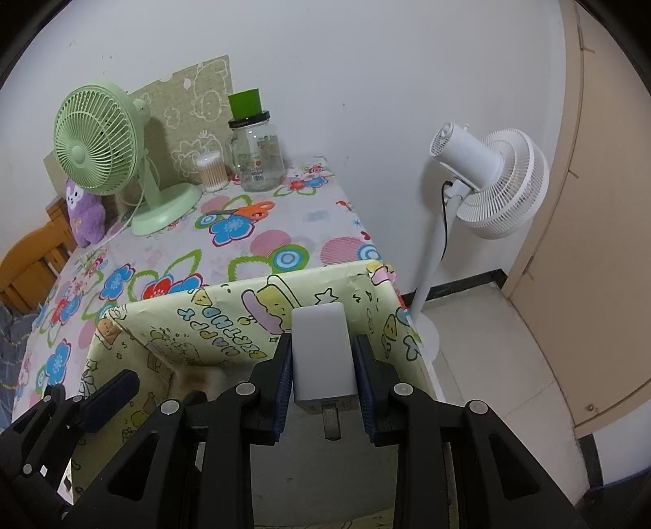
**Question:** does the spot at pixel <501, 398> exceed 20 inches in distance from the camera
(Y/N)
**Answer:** Y.

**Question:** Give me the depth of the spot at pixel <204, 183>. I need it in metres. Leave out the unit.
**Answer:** 0.458

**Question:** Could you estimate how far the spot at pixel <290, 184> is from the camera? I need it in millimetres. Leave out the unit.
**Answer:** 431

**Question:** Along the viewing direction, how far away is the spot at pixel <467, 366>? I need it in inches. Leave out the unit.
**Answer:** 34.3

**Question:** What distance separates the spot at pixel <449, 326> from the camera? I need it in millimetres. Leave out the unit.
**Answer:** 1012

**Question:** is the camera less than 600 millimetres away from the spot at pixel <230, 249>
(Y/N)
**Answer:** Y.

